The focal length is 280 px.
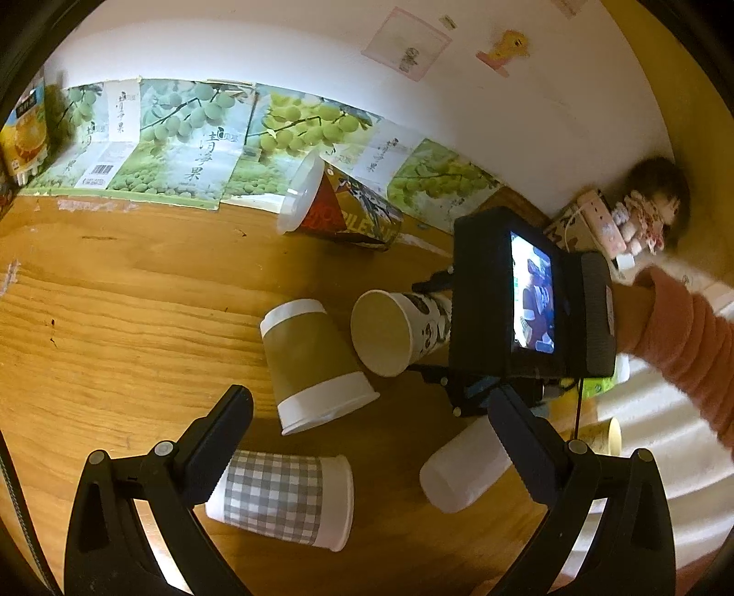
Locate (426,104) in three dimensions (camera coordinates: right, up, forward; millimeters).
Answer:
(69, 237, 263)

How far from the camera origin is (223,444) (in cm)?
8.0

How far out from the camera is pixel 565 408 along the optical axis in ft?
1.256

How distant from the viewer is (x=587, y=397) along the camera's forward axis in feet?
1.299

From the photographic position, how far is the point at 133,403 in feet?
0.487

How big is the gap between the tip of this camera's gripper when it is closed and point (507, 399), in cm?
6.5

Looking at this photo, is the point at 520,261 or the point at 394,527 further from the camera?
the point at 394,527

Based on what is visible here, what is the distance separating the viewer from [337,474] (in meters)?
0.147

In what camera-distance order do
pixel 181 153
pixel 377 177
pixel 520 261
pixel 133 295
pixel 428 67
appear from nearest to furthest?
pixel 520 261, pixel 133 295, pixel 428 67, pixel 181 153, pixel 377 177

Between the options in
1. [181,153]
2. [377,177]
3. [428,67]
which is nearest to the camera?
[428,67]

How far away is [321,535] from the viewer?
12.1 cm

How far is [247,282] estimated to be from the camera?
9.30 inches

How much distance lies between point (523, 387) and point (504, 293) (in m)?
0.087

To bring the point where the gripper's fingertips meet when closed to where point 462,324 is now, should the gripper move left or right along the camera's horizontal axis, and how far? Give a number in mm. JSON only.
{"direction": "right", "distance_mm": 44}

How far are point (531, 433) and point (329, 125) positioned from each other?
34.7 cm

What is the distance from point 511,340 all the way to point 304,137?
323 mm

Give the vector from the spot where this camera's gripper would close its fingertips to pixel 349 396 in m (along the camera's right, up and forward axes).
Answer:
(-0.011, -0.020, 0.034)

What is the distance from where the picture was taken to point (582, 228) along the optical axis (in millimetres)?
368

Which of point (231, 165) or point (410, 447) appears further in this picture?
point (231, 165)

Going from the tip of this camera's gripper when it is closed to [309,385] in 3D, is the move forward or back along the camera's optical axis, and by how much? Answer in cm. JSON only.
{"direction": "forward", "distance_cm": 3.3}

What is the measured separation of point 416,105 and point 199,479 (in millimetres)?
368

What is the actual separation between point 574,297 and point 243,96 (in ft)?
1.181

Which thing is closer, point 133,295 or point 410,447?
point 133,295

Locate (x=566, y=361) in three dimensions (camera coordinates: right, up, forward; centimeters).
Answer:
(11.1, -3.1, 12.7)

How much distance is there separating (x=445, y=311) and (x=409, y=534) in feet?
0.712

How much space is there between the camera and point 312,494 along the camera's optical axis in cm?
13.1

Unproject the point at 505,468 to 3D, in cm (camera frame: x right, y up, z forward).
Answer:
(13.4, -15.8, 21.8)
